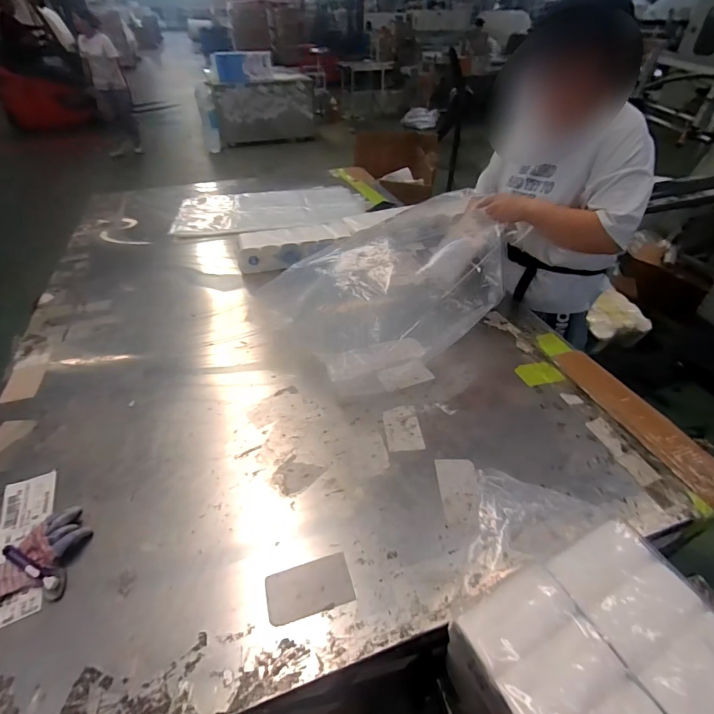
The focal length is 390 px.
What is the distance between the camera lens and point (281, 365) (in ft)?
3.238

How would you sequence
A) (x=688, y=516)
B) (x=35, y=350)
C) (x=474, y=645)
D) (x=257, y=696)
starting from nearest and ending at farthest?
1. (x=474, y=645)
2. (x=257, y=696)
3. (x=688, y=516)
4. (x=35, y=350)

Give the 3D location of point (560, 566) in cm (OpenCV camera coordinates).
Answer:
(24.9, 25.6, 47.9)

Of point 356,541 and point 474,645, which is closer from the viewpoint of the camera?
point 474,645

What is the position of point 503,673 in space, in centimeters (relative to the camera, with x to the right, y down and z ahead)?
(15.2, 32.8, 40.6)

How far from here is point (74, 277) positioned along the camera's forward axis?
4.207ft

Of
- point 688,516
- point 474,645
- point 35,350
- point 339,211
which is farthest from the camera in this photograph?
point 339,211

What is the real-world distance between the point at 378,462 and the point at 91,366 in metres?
0.769

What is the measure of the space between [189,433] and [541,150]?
1.121m

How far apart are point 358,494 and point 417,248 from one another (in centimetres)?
99.4

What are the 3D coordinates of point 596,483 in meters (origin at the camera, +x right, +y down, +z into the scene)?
(0.449, 0.238, 0.735)

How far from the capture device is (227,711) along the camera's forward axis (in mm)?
485

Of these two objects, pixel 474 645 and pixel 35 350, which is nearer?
pixel 474 645

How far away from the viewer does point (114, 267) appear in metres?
1.556

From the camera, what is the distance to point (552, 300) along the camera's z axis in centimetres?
117.1

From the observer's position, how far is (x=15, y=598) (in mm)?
581

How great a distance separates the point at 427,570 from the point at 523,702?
23.1cm

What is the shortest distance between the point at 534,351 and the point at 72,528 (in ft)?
3.457

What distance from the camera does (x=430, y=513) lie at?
68.9 cm

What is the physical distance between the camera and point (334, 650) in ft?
1.763

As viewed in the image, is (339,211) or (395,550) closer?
(395,550)

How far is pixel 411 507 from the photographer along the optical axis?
69.6cm

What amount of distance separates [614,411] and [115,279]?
5.700ft
